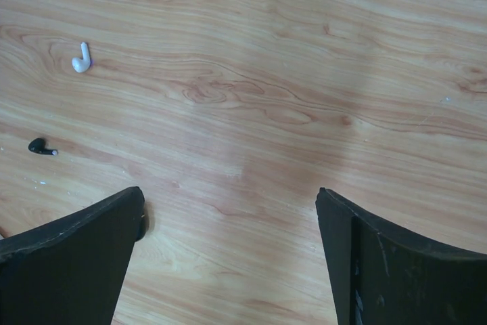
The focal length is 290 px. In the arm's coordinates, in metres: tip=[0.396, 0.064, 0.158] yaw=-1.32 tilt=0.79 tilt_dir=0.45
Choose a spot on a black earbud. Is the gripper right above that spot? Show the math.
Black earbud: at (38, 145)
Spot straight below the gripper: (261, 163)
Offset right in the picture ≈ -0.263 m
Offset up in the picture ≈ 0.018 m
Picture right, in the arm's axes = (cos(yaw), sin(yaw)) = (cos(-1.32), sin(-1.32)) = (0.248, -0.969)
Picture up, in the arm's axes = (-sin(yaw), cos(yaw)) = (0.969, 0.248)
Move = offset right * picture right + offset up * picture up = -0.263 * (0.248, -0.969) + 0.018 * (0.969, 0.248) = (-0.048, 0.259) m
Goal = tip + move = (0.396, 0.064) + (-0.048, 0.259) = (0.348, 0.323) m
Length of the move = sqrt((-0.048)^2 + 0.259^2) = 0.263 m
Lined up (within 0.02 m)? 0.263 >= 0.02, so no
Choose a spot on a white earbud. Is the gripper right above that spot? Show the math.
White earbud: at (81, 64)
Spot straight below the gripper: (261, 163)
Offset right in the picture ≈ -0.194 m
Offset up in the picture ≈ 0.105 m
Picture right, in the arm's axes = (cos(yaw), sin(yaw)) = (cos(-1.32), sin(-1.32)) = (0.248, -0.969)
Picture up, in the arm's axes = (-sin(yaw), cos(yaw)) = (0.969, 0.248)
Move = offset right * picture right + offset up * picture up = -0.194 * (0.248, -0.969) + 0.105 * (0.969, 0.248) = (0.054, 0.214) m
Goal = tip + move = (0.396, 0.064) + (0.054, 0.214) = (0.450, 0.278) m
Length of the move = sqrt(0.054^2 + 0.214^2) = 0.221 m
Lined up (within 0.02 m)? 0.221 >= 0.02, so no
